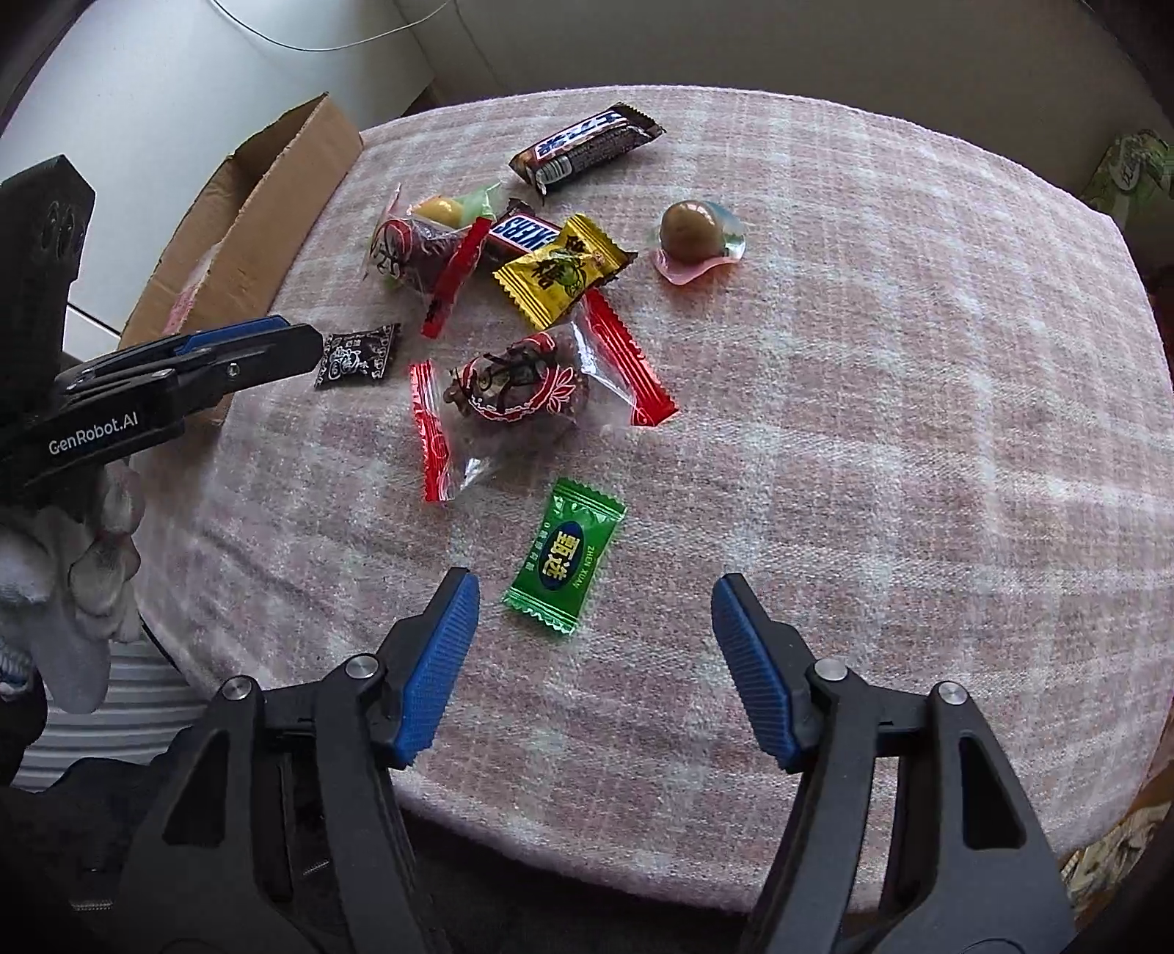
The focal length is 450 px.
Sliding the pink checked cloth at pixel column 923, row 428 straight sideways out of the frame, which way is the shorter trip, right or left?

Right

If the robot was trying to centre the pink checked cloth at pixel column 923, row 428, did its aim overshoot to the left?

Yes

